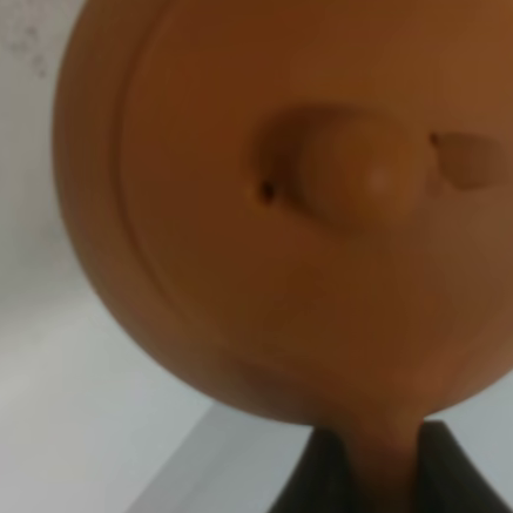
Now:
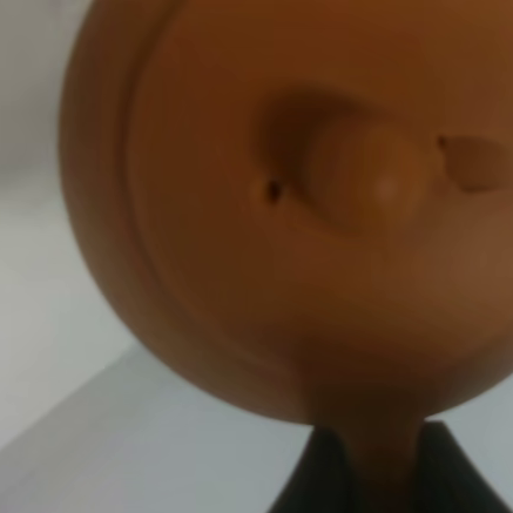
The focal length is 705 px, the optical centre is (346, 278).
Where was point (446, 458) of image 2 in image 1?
on the gripper
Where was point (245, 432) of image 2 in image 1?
hidden
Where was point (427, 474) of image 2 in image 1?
on the gripper
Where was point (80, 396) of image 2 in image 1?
[183, 447]
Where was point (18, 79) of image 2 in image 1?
[25, 145]
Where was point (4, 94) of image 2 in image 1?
[16, 163]
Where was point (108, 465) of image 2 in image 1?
[224, 509]
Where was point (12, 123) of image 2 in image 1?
[34, 190]
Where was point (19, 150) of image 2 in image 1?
[49, 215]
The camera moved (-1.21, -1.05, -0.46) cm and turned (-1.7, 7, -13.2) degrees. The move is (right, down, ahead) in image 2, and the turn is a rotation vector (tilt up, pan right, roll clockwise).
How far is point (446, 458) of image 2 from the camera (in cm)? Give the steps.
Match in image 1: it moves with the camera, so can't triangulate
Estimated depth ≈ 10.0 cm
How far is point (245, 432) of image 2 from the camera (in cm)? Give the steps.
Match in image 1: hidden, so can't triangulate
Estimated depth ≈ 42.2 cm
